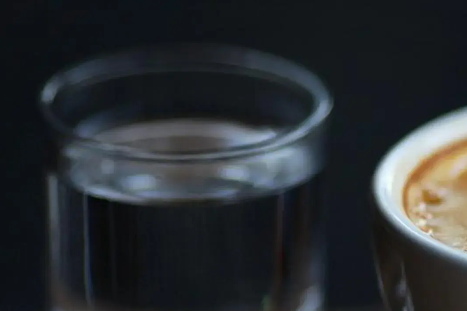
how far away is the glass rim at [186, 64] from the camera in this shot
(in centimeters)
45.5

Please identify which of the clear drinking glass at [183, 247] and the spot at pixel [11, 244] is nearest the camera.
clear drinking glass at [183, 247]

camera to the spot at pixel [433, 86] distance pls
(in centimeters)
56.4

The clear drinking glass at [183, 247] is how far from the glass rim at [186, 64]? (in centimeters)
4.8

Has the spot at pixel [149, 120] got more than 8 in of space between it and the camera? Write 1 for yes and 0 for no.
1

